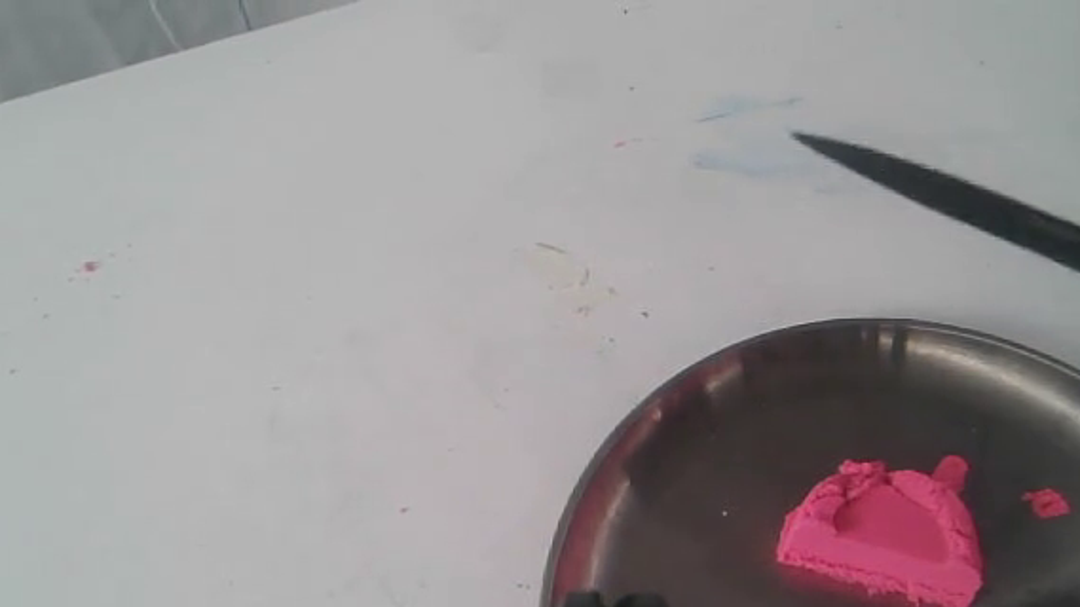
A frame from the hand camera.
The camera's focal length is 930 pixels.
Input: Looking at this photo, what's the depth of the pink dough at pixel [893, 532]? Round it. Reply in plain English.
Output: Roughly 0.34 metres from the viewpoint.
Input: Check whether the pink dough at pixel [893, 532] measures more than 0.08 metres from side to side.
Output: nope
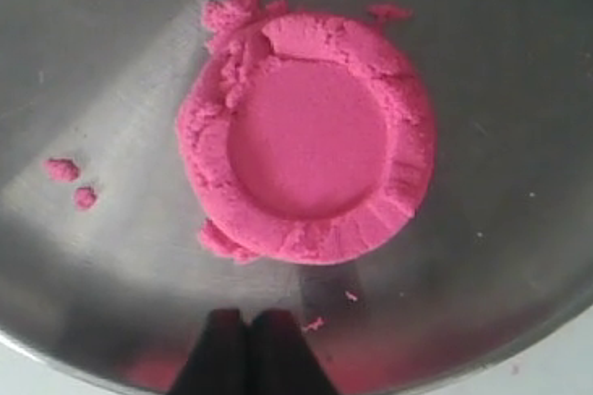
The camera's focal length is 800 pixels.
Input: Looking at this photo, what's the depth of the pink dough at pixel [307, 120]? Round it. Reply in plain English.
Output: Roughly 0.19 metres from the viewpoint.
